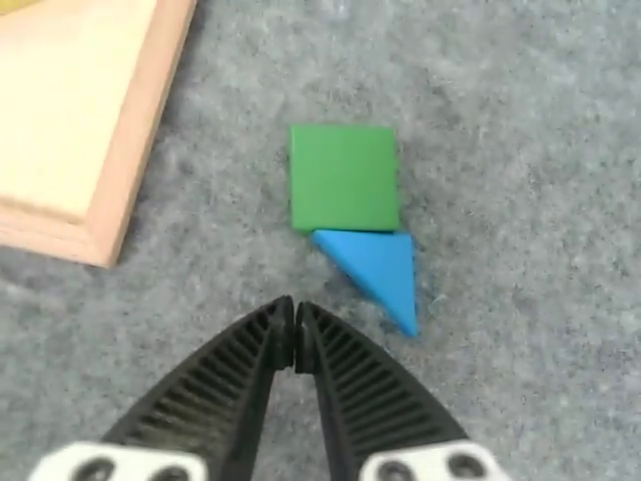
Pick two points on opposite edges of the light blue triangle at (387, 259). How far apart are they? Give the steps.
Actual size ≈ 2.4 cm
Opposite edges: (360, 288), (410, 237)
Apparent size = sqrt((410 - 360)^2 + (288 - 237)^2) = 71 px
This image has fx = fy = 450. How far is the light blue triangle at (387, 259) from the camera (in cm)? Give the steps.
Distance = focal length * actual size / apparent size = 450 * 2.4 / 71 = 15.2 cm
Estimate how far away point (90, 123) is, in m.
0.138
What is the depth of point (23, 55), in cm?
13.6
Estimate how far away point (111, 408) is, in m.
0.131
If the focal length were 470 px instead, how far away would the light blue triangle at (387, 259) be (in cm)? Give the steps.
Distance = focal length * actual size / apparent size = 470 * 2.4 / 71 = 15.9 cm
